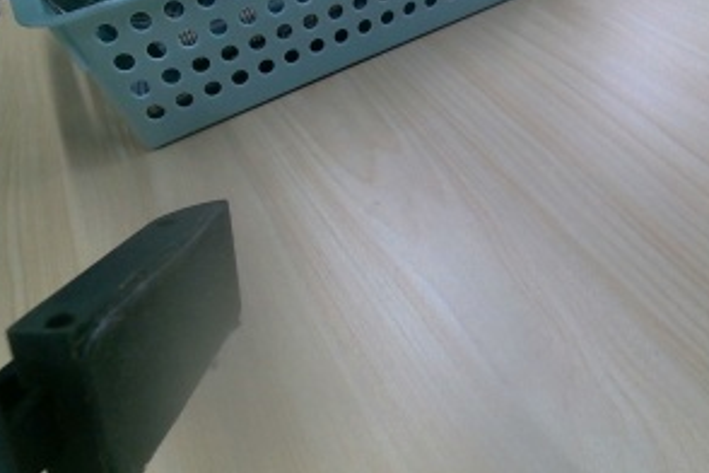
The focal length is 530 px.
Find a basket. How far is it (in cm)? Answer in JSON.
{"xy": [213, 39], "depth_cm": 25.5}
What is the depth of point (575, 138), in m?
0.256
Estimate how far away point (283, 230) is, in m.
0.233
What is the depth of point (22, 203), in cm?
26.0
